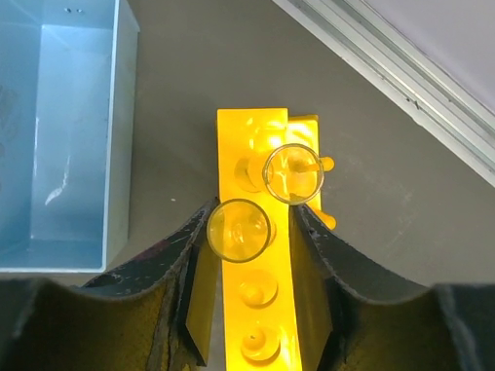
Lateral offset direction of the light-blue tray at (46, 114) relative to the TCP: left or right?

left

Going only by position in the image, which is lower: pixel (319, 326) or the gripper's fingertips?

pixel (319, 326)

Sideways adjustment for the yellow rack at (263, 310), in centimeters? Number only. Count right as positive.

0.3

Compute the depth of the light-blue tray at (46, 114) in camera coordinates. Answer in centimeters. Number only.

27.8

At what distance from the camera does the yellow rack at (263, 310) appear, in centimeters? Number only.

20.8

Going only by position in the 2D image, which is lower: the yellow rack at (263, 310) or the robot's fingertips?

the yellow rack at (263, 310)

